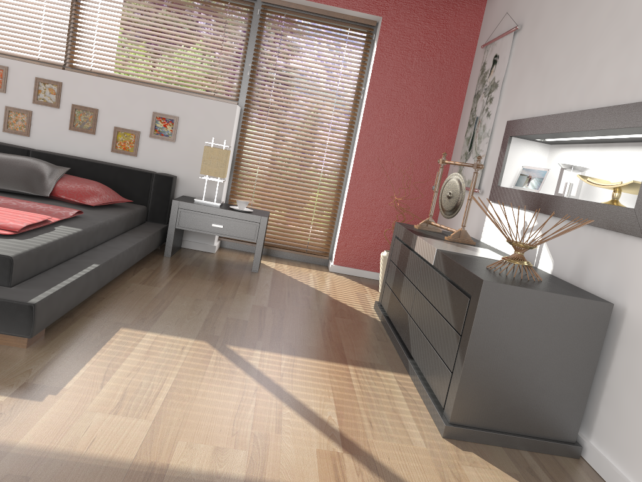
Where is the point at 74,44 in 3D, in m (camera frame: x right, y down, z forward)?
(-1.99, -1.59, 4.50)

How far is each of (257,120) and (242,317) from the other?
2.19m

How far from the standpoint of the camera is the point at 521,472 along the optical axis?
1.92 m

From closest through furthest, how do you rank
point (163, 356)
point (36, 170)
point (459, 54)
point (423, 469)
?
point (423, 469) → point (163, 356) → point (36, 170) → point (459, 54)

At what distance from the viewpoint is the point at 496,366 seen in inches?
80.7

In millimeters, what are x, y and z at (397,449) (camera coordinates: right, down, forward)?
(264, 715, 1908)

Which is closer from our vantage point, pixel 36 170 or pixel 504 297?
pixel 504 297

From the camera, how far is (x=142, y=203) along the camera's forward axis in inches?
168

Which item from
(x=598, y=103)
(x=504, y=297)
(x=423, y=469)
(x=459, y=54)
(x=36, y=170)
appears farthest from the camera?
(x=459, y=54)

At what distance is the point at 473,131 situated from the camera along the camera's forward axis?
413 centimetres

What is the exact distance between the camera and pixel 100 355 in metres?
2.19

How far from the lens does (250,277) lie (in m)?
3.97

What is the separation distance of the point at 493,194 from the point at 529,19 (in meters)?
1.12

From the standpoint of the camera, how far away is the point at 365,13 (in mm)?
4413

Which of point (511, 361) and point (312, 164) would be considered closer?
point (511, 361)

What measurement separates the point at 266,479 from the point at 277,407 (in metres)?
0.47

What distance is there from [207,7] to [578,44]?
2.95m

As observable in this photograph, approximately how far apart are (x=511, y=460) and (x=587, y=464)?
328mm

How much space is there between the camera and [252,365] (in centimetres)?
239

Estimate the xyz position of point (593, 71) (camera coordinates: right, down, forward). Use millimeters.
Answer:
(1276, -794, 2604)

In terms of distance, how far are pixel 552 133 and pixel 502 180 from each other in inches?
24.8

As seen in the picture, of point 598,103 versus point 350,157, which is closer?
point 598,103

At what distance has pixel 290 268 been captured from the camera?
4.53 meters
